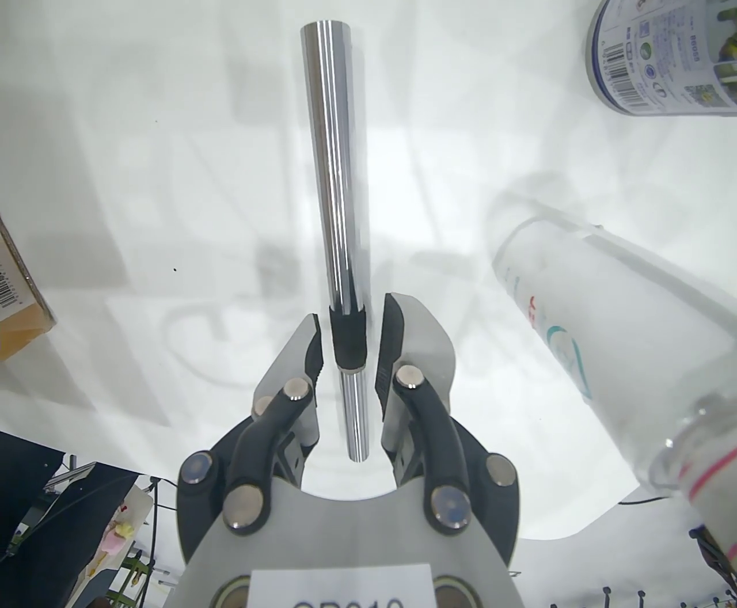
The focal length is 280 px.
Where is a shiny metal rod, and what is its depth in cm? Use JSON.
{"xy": [334, 173], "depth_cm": 9.8}
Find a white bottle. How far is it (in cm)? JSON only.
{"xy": [576, 323], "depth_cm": 6.8}
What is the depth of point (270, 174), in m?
0.12
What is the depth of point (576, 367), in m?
0.07
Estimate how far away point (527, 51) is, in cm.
8.4
